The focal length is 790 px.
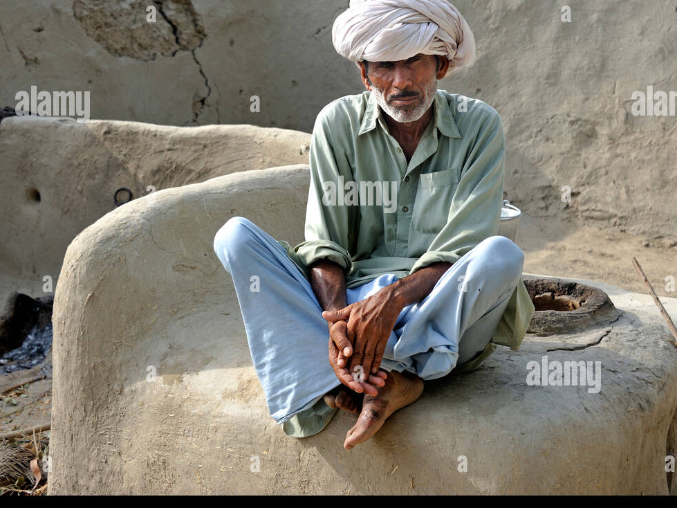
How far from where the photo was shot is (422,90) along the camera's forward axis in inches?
95.5

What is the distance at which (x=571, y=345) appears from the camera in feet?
8.83

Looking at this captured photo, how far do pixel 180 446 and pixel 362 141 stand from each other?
1.12 m

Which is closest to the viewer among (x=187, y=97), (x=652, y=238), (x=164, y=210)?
(x=164, y=210)

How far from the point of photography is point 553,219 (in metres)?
6.56

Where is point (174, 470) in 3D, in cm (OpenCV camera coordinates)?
(-52, 68, 252)

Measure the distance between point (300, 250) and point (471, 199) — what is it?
0.53 metres

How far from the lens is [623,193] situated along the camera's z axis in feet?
20.5

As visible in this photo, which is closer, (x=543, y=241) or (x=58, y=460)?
(x=58, y=460)

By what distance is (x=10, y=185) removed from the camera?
5724 millimetres

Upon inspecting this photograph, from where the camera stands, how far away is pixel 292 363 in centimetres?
223

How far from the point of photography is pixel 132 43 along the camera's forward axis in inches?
274

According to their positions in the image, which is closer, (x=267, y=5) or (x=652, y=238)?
(x=652, y=238)

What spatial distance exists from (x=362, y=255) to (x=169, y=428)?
0.82 m

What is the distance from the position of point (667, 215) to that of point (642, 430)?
164 inches

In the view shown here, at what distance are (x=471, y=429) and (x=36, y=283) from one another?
439cm

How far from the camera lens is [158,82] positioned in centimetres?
713

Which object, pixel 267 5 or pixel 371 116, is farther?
pixel 267 5

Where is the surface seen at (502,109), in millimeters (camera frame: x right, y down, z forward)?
(1417, -1253, 6738)

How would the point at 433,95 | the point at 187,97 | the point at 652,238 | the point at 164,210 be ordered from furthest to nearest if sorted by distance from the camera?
the point at 187,97 → the point at 652,238 → the point at 164,210 → the point at 433,95

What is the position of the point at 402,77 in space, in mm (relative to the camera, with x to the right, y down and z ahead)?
(197, -542, 2395)

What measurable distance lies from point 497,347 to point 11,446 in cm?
233

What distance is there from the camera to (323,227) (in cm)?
243
